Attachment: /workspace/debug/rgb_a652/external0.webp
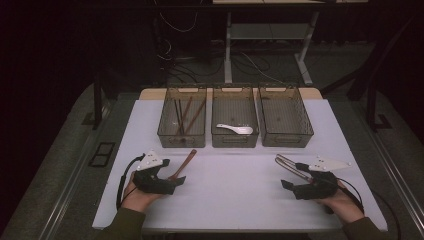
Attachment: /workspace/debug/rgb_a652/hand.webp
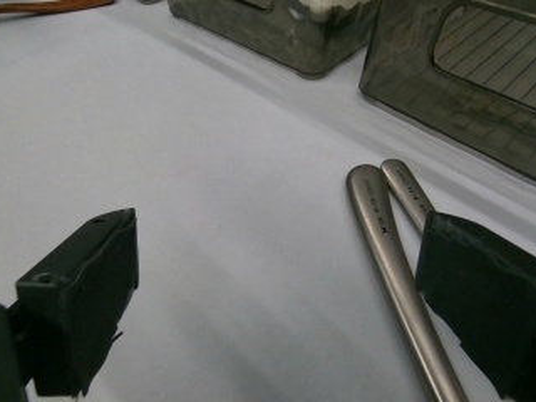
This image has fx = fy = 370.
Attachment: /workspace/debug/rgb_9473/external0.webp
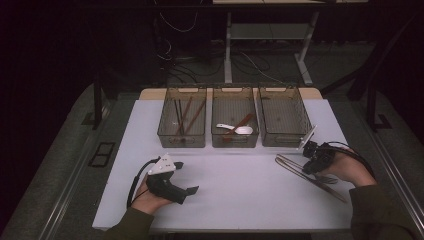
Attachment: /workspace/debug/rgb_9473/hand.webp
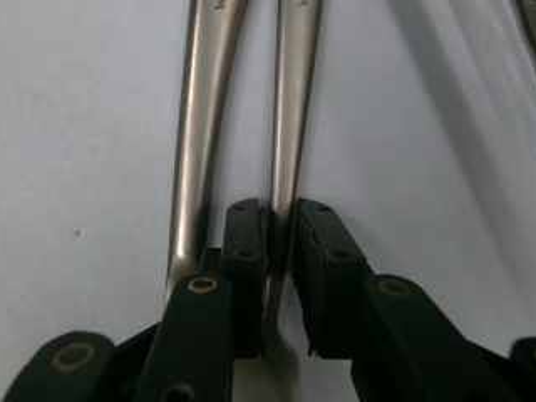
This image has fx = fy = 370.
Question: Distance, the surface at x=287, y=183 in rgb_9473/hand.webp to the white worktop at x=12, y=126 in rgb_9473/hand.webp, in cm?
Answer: 7.8

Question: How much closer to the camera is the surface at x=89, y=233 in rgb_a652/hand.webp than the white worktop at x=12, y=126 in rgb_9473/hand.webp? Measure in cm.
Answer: 2.1

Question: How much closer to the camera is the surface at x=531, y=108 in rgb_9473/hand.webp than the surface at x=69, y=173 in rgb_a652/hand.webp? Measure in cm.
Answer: 6.9

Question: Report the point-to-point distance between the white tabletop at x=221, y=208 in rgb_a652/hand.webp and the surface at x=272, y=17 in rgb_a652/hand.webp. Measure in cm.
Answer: 12.3

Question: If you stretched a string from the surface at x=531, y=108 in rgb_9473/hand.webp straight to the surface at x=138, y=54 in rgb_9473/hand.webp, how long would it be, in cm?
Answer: 11.1

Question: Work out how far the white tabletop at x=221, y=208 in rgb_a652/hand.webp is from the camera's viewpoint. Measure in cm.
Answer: 16.3

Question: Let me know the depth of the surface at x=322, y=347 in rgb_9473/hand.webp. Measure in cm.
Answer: 7.4

